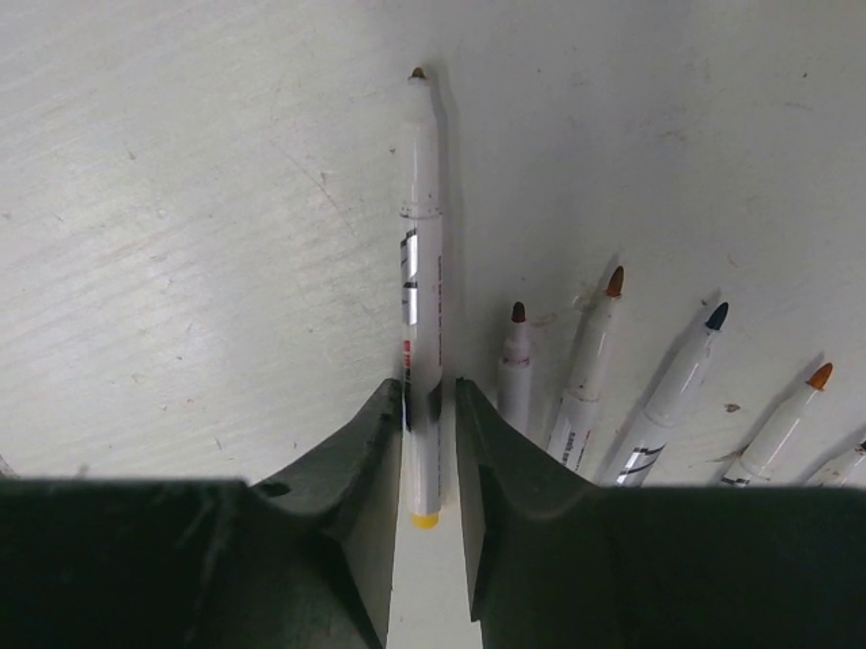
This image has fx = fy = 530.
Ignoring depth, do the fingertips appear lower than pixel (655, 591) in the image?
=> No.
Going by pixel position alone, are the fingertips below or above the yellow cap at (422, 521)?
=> The fingertips appear above the yellow cap at (422, 521) in the photo.
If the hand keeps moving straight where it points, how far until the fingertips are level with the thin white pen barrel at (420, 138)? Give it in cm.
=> Estimated 2.8 cm.
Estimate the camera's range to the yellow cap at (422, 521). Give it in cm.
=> It's 16.4 cm away.
